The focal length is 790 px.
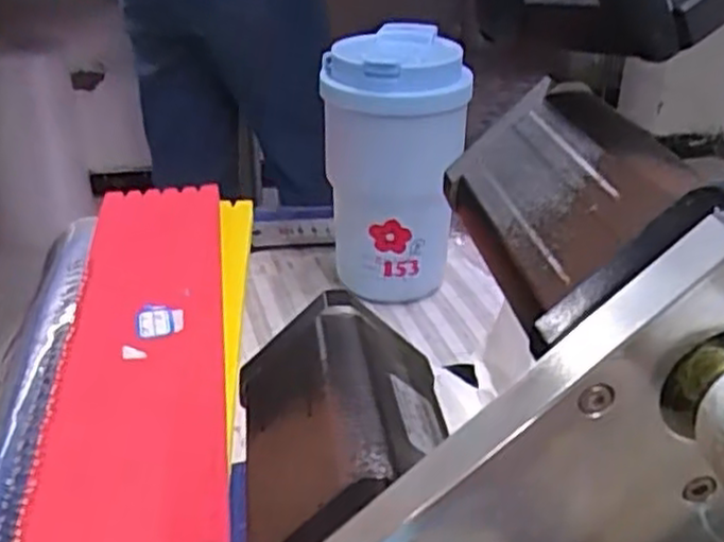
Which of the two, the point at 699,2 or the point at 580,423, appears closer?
the point at 580,423

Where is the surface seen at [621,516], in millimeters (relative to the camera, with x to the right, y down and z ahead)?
(45, 43, 138)

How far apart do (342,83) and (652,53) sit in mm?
294

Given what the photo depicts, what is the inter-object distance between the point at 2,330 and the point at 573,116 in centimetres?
161.7

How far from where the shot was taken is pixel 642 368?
123 millimetres

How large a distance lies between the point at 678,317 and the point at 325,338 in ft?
0.32

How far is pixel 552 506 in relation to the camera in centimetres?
13.5

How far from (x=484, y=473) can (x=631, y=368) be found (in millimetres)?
28

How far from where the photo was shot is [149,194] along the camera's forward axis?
54.2 cm

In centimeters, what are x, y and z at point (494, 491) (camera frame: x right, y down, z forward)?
(2.2, 3.6, 13.0)

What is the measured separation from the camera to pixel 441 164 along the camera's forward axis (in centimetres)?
44.4

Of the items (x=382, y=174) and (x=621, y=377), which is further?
(x=382, y=174)

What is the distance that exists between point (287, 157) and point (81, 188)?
76.4 cm

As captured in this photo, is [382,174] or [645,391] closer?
[645,391]

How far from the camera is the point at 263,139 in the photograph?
1.31 meters

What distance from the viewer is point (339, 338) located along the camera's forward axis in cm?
19.6

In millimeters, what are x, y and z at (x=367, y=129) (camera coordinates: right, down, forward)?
(3, -78, 435)

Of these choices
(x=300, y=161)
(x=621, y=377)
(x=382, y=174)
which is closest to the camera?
(x=621, y=377)

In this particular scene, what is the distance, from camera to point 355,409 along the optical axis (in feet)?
0.56

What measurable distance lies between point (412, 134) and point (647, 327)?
0.33 meters

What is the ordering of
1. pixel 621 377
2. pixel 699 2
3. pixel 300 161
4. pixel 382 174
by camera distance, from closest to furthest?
pixel 621 377
pixel 699 2
pixel 382 174
pixel 300 161

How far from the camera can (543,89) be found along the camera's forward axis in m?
0.18

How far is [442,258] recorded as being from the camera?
1.603 feet
